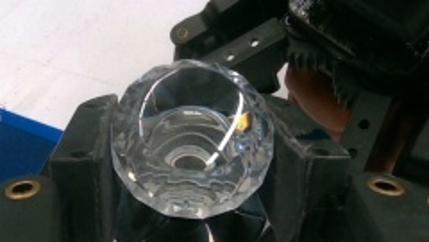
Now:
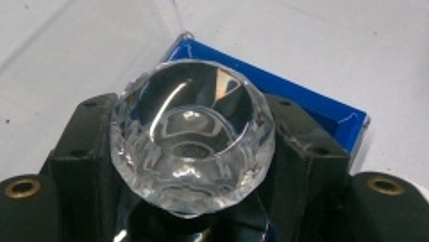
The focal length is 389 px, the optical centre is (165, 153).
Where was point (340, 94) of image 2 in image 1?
hidden
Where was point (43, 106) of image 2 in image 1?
out of view
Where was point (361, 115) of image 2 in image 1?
hidden
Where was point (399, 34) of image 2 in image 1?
hidden
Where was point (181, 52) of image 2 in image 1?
out of view
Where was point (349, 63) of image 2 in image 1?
hidden
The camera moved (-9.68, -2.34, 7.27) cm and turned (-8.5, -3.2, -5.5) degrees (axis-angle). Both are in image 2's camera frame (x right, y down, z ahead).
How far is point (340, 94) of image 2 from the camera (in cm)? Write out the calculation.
Same point in image 1: hidden, so can't triangulate
Estimated depth ≈ 17.6 cm
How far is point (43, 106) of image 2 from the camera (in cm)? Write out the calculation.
Same point in image 1: out of view, so can't triangulate
Estimated depth ≈ 17.5 cm
